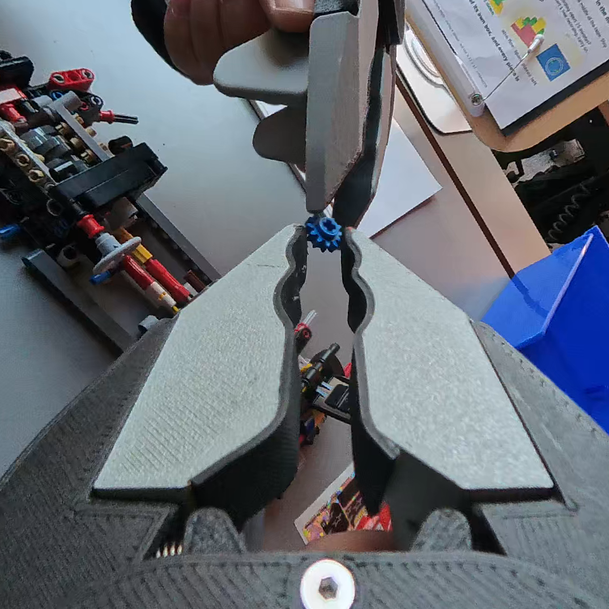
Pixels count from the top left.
> In this picture, how far from the camera is the spot at x=343, y=404? No need to be exact.
roughly 25 centimeters
> In this picture, how far from the camera is the spot at x=492, y=385? No need to be exact.
roughly 8 centimeters
> In this picture, how far from the camera is the spot at x=528, y=105? No need to be exact.
roughly 45 centimeters
> In this picture, how far from the camera is the spot at x=294, y=144? No need to be exact.
roughly 20 centimeters
> In this picture, how far from the camera is the spot at x=539, y=220? No need to be exact.
roughly 195 centimeters
